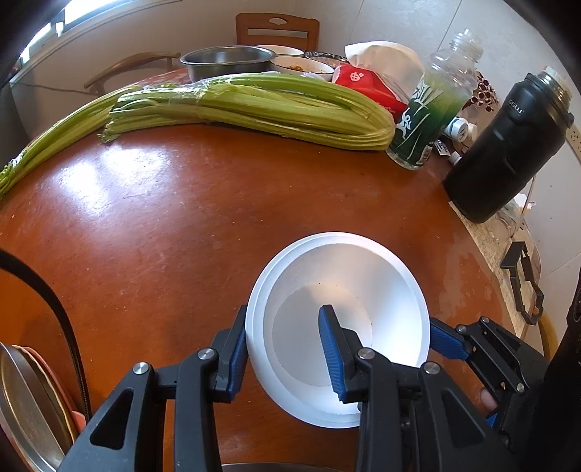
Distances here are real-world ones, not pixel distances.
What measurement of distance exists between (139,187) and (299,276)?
0.606 feet

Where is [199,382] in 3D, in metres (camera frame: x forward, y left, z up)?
(0.062, 0.030, -0.043)

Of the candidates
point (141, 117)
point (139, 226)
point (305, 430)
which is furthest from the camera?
point (141, 117)

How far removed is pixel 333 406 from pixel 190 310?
114 millimetres

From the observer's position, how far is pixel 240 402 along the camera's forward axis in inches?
4.89

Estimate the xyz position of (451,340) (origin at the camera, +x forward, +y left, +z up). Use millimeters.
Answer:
(102, -100, -53)

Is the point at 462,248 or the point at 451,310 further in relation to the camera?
the point at 462,248

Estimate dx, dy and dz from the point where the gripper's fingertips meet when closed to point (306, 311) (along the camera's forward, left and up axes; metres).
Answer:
(0.017, -0.013, -0.004)

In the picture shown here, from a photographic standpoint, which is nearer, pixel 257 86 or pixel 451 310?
pixel 451 310

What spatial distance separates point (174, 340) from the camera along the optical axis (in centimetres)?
13.5

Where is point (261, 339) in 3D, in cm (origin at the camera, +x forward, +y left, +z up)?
(9.5, 1.2, -3.8)

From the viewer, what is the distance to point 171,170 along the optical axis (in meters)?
0.20

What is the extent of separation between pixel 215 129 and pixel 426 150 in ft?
0.91

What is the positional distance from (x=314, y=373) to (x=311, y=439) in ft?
0.18

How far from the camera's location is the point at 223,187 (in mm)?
199

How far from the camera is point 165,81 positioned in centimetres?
31.0

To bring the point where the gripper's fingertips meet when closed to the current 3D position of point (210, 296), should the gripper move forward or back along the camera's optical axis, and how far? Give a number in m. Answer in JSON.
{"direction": "forward", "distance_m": 0.024}

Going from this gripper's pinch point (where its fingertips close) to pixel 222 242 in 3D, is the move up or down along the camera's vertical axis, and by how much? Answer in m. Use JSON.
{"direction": "up", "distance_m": 0.044}

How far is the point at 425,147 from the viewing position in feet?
0.75

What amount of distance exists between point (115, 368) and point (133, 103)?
12.06 inches

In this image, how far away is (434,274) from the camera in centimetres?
19.8

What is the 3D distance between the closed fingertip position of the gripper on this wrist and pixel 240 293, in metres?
0.05

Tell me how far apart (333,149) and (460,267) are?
8.55 inches

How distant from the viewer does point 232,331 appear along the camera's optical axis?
0.09 m

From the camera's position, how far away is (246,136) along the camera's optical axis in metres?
0.24

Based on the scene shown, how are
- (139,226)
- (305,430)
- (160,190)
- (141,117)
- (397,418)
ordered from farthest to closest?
(141,117) → (160,190) → (139,226) → (305,430) → (397,418)
